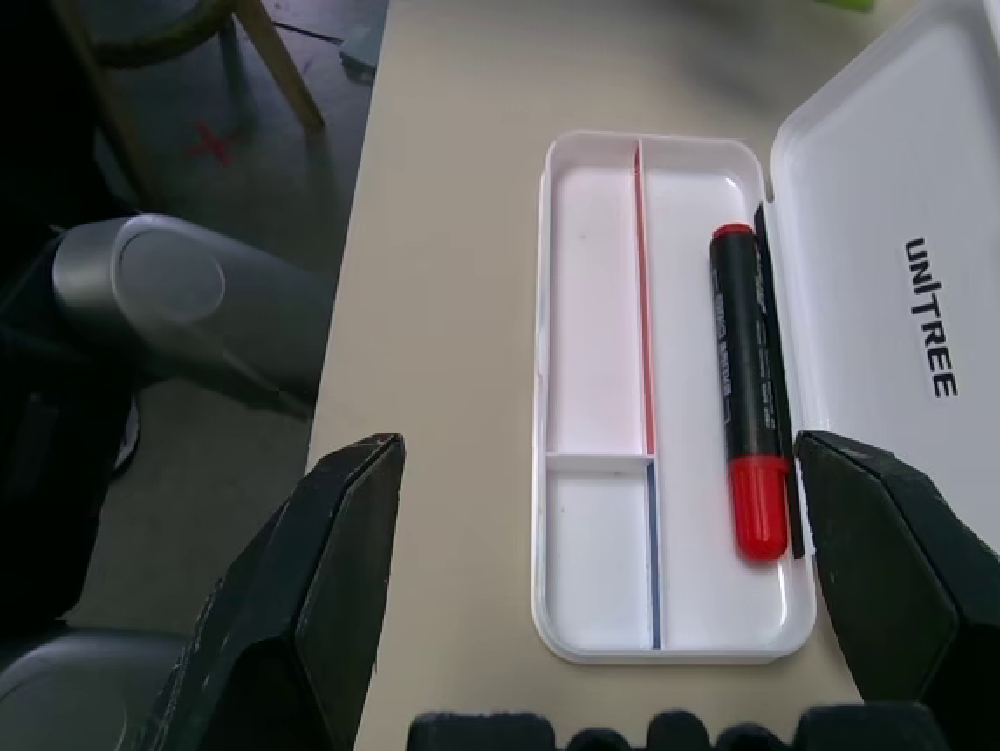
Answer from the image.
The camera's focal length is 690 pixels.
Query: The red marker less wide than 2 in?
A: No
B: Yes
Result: B: Yes
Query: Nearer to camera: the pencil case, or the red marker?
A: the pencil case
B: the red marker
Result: A: the pencil case
